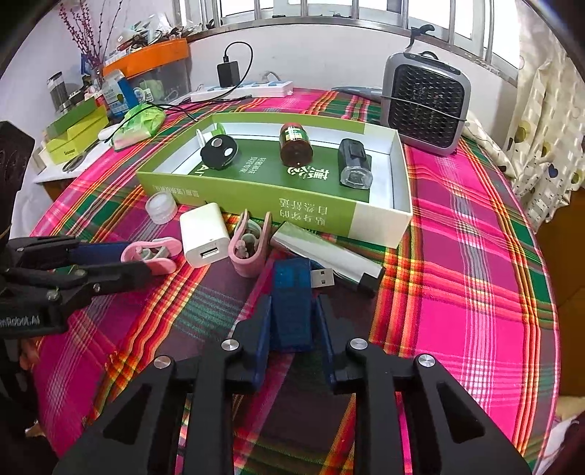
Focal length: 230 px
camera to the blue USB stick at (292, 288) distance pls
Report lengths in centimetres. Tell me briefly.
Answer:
That's 11.7 centimeters.
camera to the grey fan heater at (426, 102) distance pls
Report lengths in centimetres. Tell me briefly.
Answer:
That's 19.5 centimeters.
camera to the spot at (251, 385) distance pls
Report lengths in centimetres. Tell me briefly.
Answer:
That's 6.4 centimeters.
